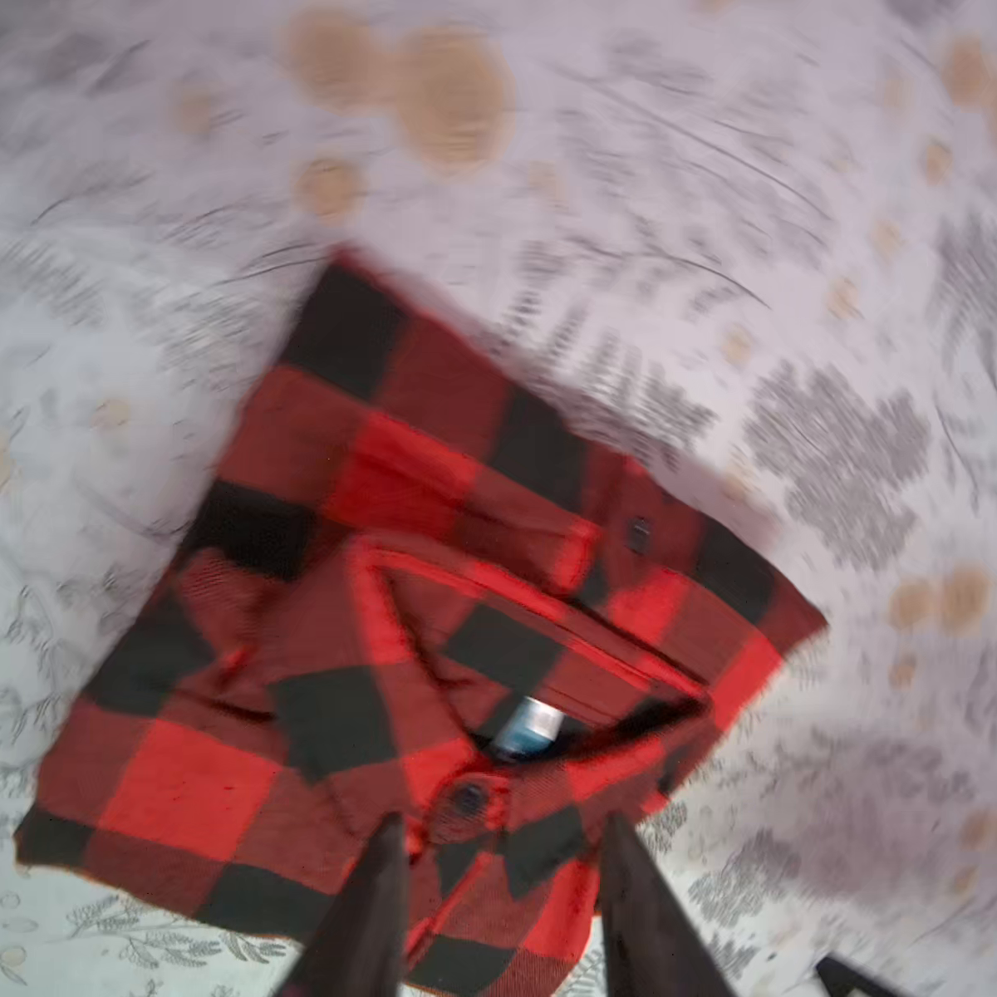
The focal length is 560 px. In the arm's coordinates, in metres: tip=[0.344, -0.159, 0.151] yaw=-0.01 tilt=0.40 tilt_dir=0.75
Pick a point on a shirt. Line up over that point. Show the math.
Shirt: pixel (431, 562)
Spot straight below the gripper: (419, 629)
Gap right in the image ≈ 0.004 m
Gap up in the image ≈ 0.021 m
Image right, in the arm's axes = (cos(yaw), sin(yaw)) = (cos(-0.01), sin(-0.01)) = (1.000, -0.010)
Image up, in the arm's axes = (-sin(yaw), cos(yaw)) = (0.010, 1.000)
Move = gap right × image right + gap up × image up = 0.004 × (1.000, -0.010) + 0.021 × (0.010, 1.000) = (0.004, 0.021) m
Goal = tip + move = (0.344, -0.159) + (0.004, 0.021) = (0.348, -0.138) m
Distance to move = √(0.004² + 0.021²) = 0.021 m
Lined up before the move (within 0.02 m)? 0.021 ≥ 0.02, so no
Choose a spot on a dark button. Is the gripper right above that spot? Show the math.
Dark button: pixel (636, 524)
Spot straight below the gripper: (419, 629)
Gap right in the image ≈ 0.086 m
Gap up in the image ≈ 0.024 m
Image right, in the arm's axes = (cos(yaw), sin(yaw)) = (cos(-0.01), sin(-0.01)) = (1.000, -0.010)
Image up, in the arm's axes = (-sin(yaw), cos(yaw)) = (0.010, 1.000)
Move = gap right × image right + gap up × image up = 0.086 × (1.000, -0.010) + 0.024 × (0.010, 1.000) = (0.086, 0.023) m
Goal = tip + move = (0.344, -0.159) + (0.086, 0.023) = (0.430, -0.136) m
Distance to move = √(0.086² + 0.023²) = 0.089 m
Lined up (within 0.02 m)? 0.089 ≥ 0.02, so no
